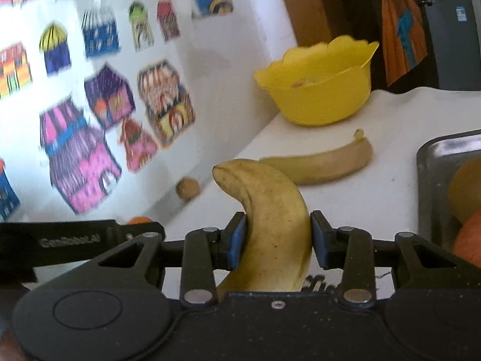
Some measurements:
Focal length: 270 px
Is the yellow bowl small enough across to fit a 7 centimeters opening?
No.
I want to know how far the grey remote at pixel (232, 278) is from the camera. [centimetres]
I can't answer that: there isn't a grey remote in the photo.
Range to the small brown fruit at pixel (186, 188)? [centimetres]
34 centimeters.
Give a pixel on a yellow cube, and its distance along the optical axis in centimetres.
I can't tell, because I don't see any yellow cube.
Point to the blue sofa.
I don't see any blue sofa in this image.
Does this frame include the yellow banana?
Yes.
